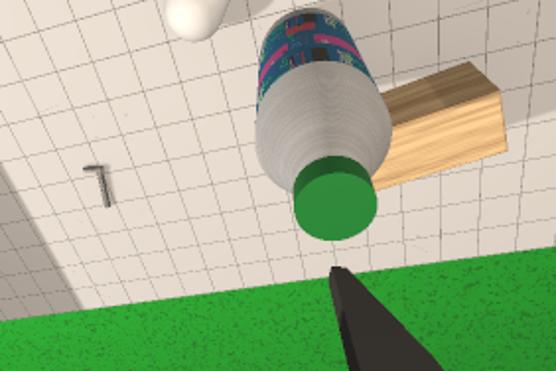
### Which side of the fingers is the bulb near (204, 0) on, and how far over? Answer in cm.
1.2 right

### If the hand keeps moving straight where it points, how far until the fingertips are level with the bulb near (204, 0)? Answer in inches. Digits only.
8.1

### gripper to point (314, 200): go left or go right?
right

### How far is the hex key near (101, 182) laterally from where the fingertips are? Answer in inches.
2.9 left

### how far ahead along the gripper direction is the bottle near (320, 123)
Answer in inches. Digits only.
3.1

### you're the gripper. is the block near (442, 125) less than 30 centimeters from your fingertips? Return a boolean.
True

